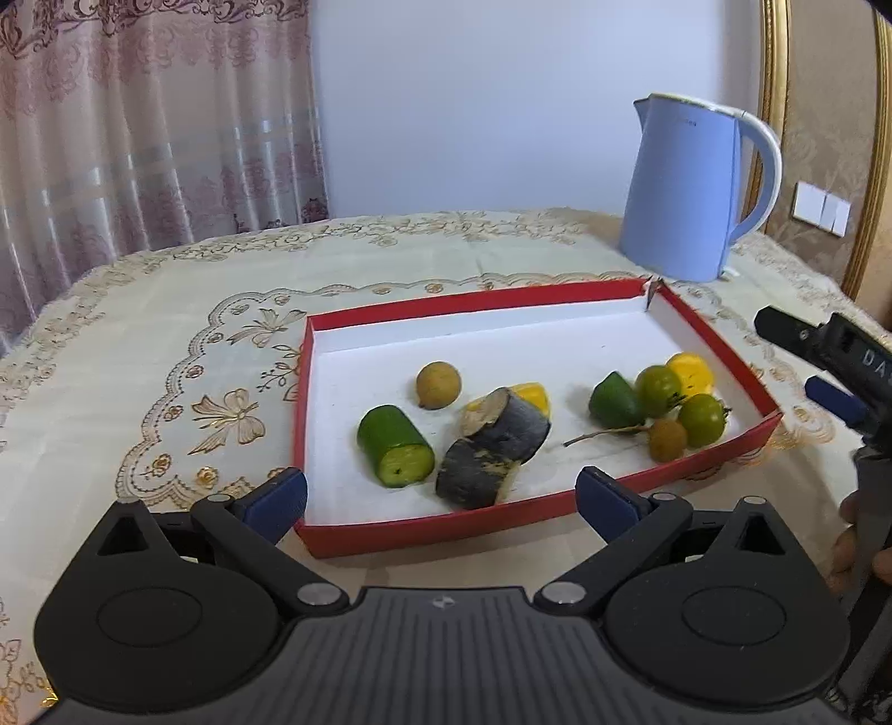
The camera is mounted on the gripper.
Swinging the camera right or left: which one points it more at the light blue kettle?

Right.

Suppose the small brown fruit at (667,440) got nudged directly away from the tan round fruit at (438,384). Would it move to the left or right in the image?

Right.

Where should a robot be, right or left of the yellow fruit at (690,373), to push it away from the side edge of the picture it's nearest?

Right.

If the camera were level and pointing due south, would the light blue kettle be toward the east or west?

West.

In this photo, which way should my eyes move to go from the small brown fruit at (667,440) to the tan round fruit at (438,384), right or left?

Left.

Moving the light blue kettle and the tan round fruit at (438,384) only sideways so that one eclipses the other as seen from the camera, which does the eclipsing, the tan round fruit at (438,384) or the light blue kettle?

The tan round fruit.

